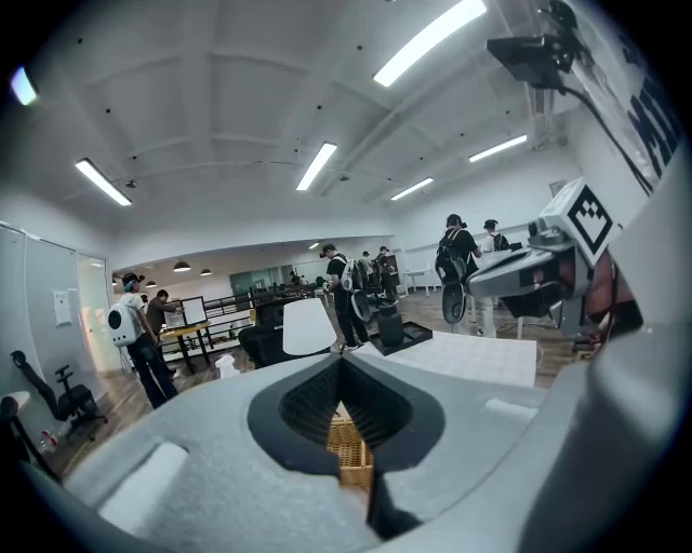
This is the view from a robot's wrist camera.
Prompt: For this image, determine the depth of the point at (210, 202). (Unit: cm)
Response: 278.2 centimeters

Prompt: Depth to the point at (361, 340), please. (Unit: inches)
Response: 99.7 inches

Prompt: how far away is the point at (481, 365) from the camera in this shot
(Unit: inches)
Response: 18.3 inches

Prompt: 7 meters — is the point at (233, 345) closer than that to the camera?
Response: Yes

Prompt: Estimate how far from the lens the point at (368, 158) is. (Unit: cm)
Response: 304.9 centimeters

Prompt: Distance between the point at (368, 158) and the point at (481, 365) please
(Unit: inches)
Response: 151.5 inches

